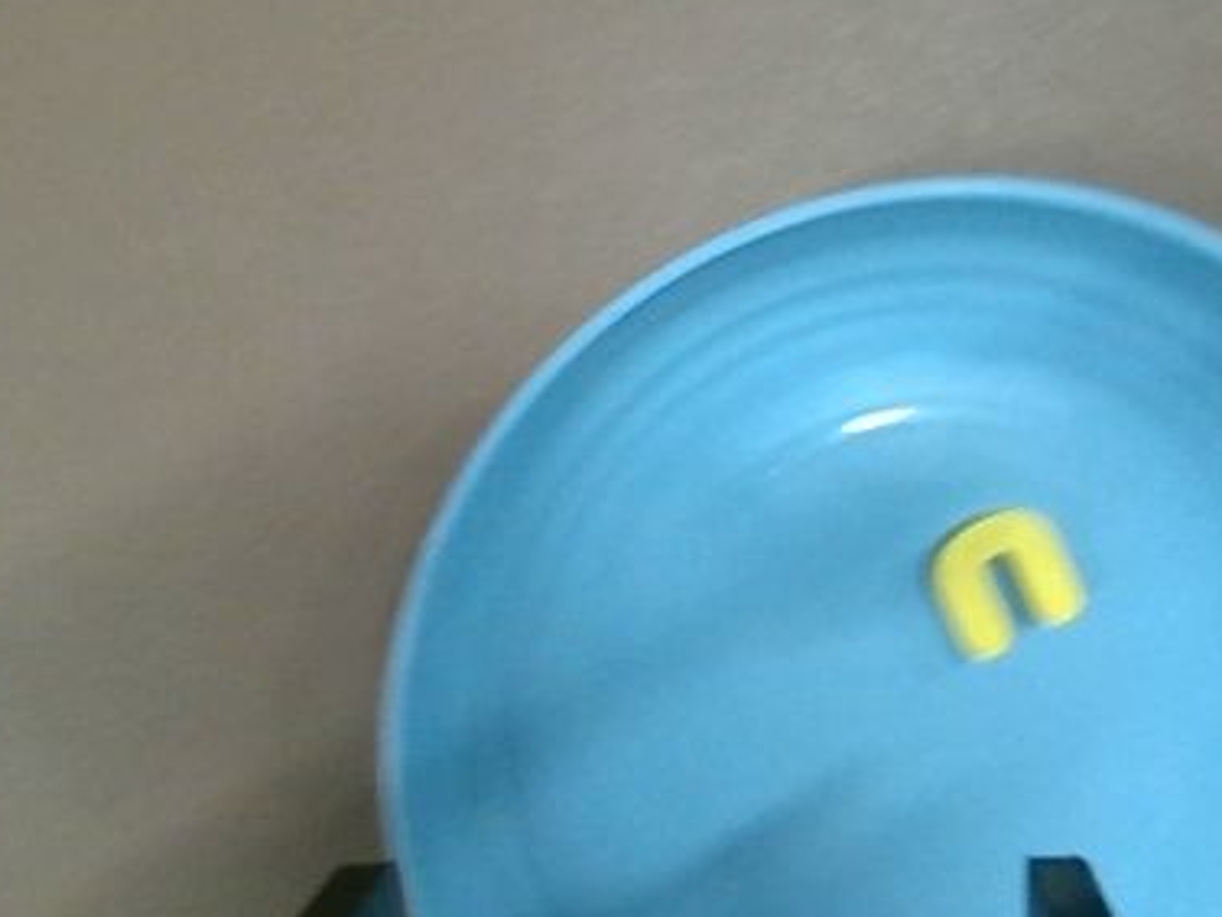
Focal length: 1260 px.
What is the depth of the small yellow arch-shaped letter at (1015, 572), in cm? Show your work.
Real size ~ 2.4 cm
Endpoints: (941, 610), (1063, 549)
Apparent size = sqrt((1063 - 941)**2 + (610 - 549)**2) = 136 px
Distance from the camera = focal length * real size / apparent size = 1260 * 2.4 / 136 = 22.2 cm
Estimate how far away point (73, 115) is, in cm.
21.8
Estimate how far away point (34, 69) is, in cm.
21.7
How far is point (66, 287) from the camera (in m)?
0.221
